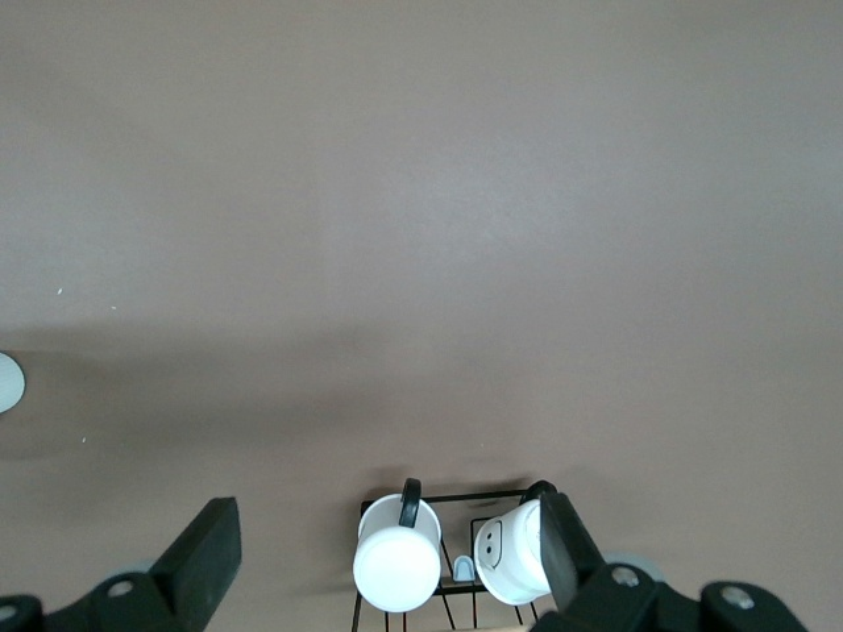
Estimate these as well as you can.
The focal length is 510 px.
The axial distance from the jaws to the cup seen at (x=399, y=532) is 316 millimetres.
